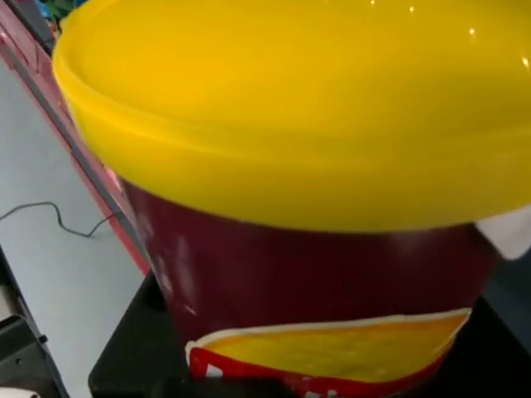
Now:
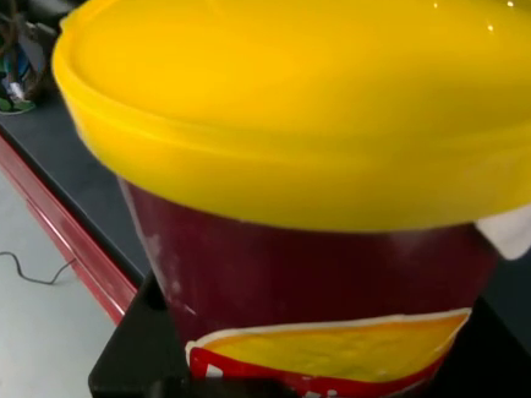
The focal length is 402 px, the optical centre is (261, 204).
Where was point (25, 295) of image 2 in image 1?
[63, 245]
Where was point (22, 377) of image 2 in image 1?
[57, 321]
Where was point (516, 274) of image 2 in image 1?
out of view
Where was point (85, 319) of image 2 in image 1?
[118, 273]
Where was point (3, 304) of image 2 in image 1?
[43, 251]
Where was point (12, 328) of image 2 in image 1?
[50, 275]
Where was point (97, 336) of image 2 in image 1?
[128, 290]
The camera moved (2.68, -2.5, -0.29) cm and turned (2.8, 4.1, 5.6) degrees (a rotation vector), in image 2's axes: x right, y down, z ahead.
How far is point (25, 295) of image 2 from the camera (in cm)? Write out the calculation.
Match in image 1: (63, 245)
Lens distortion: small
Without the rotation = (63, 245) rotated by (-2.8, -4.1, -5.6) degrees = (30, 288)
Disparity in y = 288 − 295 = -7 px, too small to triangulate
Depth by eye ≈ 136.4 cm
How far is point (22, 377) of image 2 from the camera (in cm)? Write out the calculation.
Match in image 1: (57, 321)
Lens distortion: small
Without the rotation = (57, 321) rotated by (-2.8, -4.1, -5.6) degrees = (30, 370)
Disparity in x = 30 − 22 = 8 px, too small to triangulate
Depth by eye ≈ 119.9 cm
